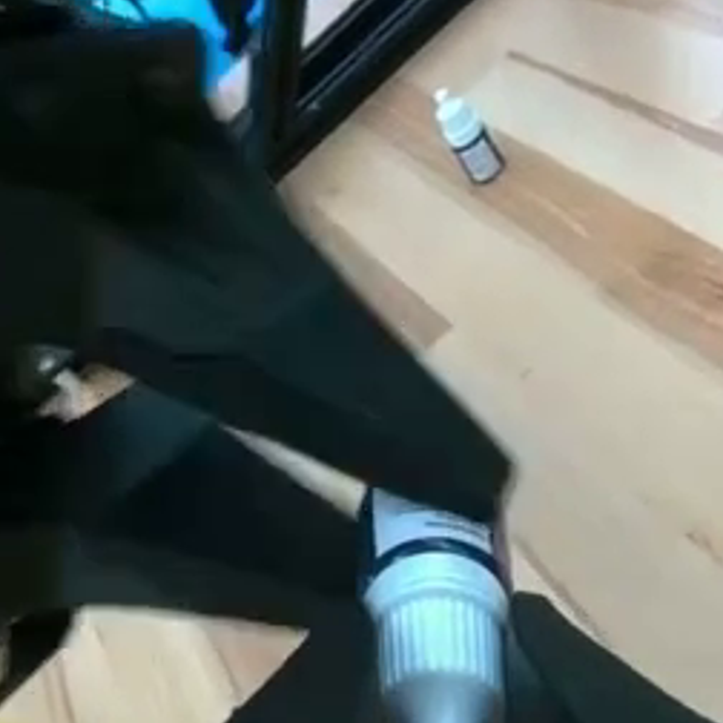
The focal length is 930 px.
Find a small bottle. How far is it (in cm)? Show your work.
Location: (460, 127)
Edges: (437, 90), (494, 180)
Size in the image = sqrt((494 - 437)^2 + (180 - 90)^2) = 107 px
Physical size: about 5.2 cm
Distance from the camera = focal length * physical size / size in the image = 930 * 5.2 / 107 = 45.2 cm
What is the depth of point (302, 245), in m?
0.126
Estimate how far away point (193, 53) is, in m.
0.127
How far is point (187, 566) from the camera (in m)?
0.129
